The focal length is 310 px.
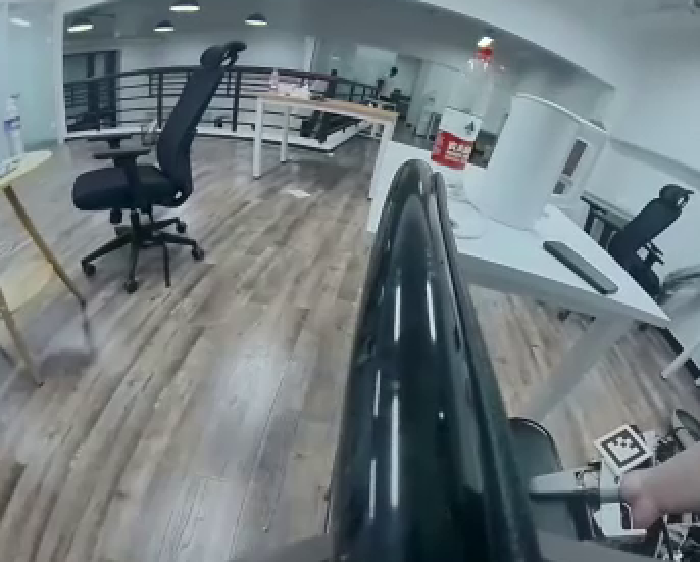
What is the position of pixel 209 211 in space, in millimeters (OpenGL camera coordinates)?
(-998, 514, -2265)

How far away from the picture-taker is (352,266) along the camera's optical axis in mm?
1844

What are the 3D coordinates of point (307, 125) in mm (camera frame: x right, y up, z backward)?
(-692, 2330, -4758)

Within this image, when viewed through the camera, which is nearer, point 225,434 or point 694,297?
point 225,434

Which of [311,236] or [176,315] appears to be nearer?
[176,315]

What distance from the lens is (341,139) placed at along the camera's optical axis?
481.8 centimetres

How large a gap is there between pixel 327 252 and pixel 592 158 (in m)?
1.570

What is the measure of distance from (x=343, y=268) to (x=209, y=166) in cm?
226.0

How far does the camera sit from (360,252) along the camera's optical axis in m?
2.009

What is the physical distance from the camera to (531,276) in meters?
0.408

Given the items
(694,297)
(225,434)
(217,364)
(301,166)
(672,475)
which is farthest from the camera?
(301,166)

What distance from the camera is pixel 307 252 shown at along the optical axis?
1.909 m

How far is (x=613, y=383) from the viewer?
1.188 meters

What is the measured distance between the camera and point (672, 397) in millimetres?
1116

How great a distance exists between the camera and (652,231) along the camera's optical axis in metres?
1.325

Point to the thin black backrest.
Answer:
(196,105)

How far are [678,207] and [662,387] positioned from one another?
3.662 ft

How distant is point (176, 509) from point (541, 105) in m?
1.248
